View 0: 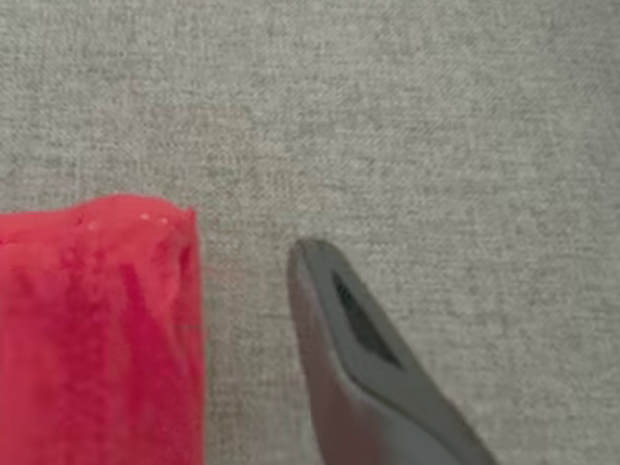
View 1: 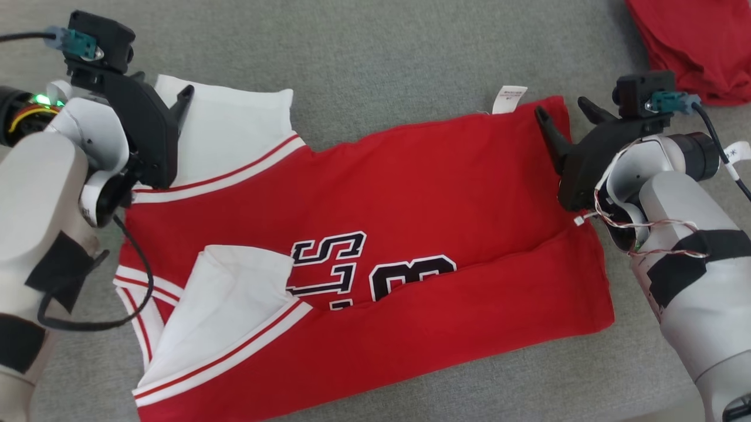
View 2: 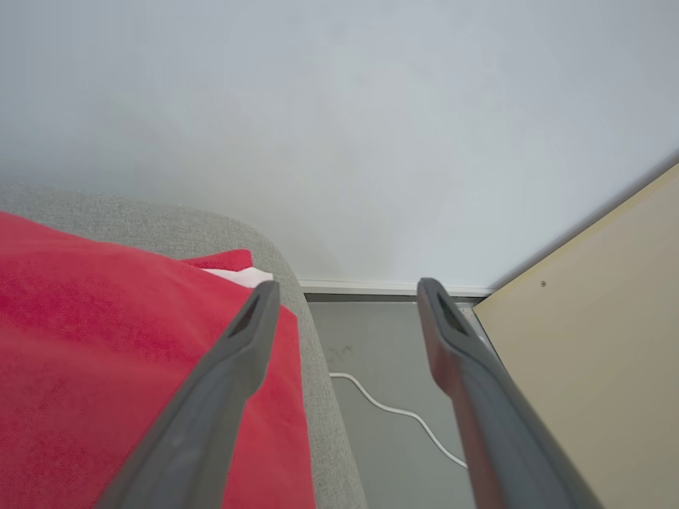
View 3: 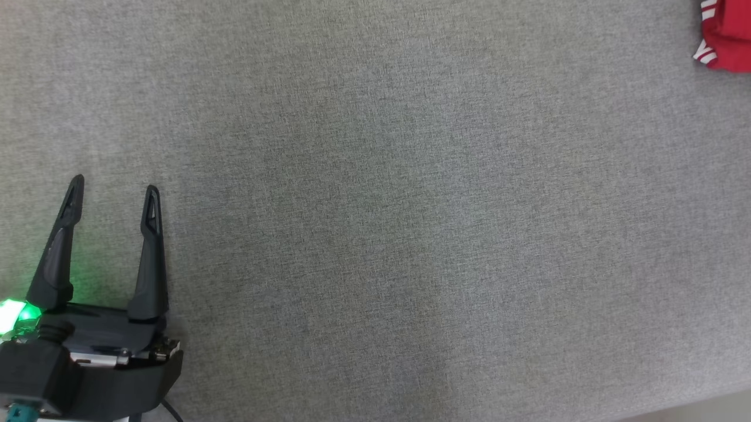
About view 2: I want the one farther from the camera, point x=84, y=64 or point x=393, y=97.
Point x=393, y=97
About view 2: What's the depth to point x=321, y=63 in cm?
Roughly 34.7 centimetres
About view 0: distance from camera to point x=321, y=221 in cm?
Roughly 13.9 centimetres
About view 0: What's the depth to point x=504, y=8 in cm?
Roughly 17.2 centimetres
